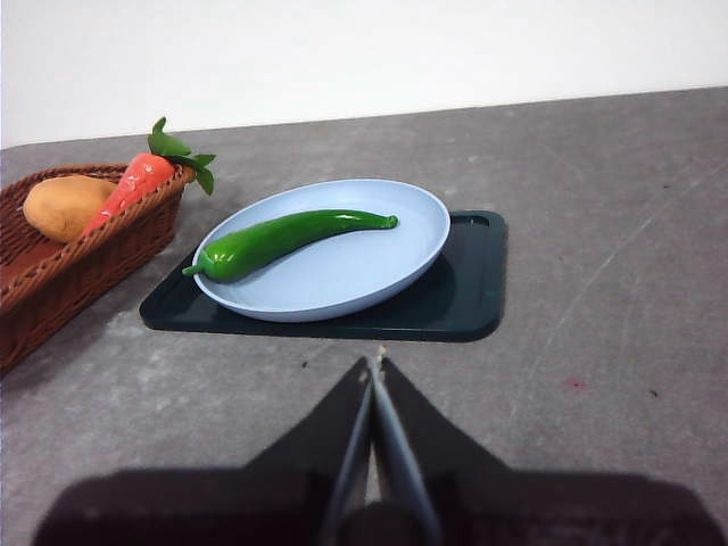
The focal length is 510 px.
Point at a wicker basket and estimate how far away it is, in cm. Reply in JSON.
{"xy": [51, 279], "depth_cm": 35.2}
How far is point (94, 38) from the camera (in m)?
0.758
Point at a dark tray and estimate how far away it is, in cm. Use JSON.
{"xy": [453, 304], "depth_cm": 34.2}
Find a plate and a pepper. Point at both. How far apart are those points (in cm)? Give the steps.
Plate: pixel (339, 275), depth ≈ 39.0 cm
Pepper: pixel (248, 249), depth ≈ 39.0 cm
Offset across the image ≈ 7.2 cm
Depth offset = 39.0 - 39.0 = 0.0 cm
Total distance = sqrt(offset across the image^2 + depth offset^2) = sqrt(7.2^2 + 0.0^2) = 7.2 cm
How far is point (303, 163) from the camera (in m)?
0.625
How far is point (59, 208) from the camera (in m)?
0.451
